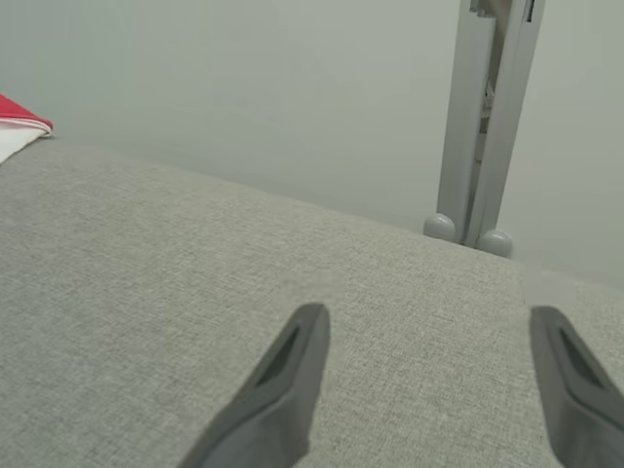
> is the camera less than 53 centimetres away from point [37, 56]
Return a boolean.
False
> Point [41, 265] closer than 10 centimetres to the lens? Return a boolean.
False
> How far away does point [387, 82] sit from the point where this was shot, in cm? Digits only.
58.0
